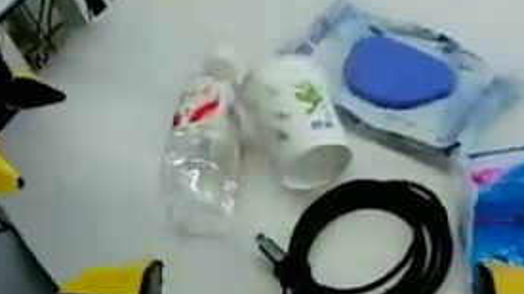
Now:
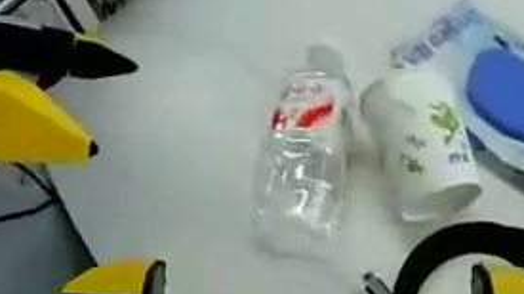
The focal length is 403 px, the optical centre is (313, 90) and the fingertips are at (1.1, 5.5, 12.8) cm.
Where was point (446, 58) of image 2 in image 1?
[324, 51]
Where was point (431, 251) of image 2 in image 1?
[320, 211]
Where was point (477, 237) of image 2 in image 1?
[359, 195]
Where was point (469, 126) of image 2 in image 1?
[341, 103]
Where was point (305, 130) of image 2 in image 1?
[196, 125]
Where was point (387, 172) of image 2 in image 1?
[268, 149]
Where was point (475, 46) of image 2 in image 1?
[351, 38]
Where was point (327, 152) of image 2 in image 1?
[215, 138]
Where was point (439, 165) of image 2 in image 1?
[301, 131]
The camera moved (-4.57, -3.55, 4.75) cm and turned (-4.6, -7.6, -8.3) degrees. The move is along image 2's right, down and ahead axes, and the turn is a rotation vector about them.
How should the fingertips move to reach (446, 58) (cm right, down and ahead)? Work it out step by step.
Same point in image 1: (324, 51)
Lens distortion: too large to triangulate
Depth ≈ 34.0 cm
Right of the camera ≈ 11.8 cm
Down from the camera ≈ -2.8 cm
From the fingertips = (right, down, depth) - fingertips = (11.8, -2.8, 34.0) - (1.1, 5.5, 12.8) = (10.7, -8.3, 21.2) cm
Is that point where the fingertips would close? no
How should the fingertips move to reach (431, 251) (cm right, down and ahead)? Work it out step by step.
Same point in image 1: (320, 211)
Lens distortion: too large to triangulate
Depth ≈ 22.5 cm
Right of the camera ≈ 7.3 cm
Down from the camera ≈ 9.8 cm
From the fingertips = (right, down, depth) - fingertips = (7.3, 9.8, 22.5) - (1.1, 5.5, 12.8) = (6.2, 4.3, 9.7) cm
Is that point where the fingertips would close? no
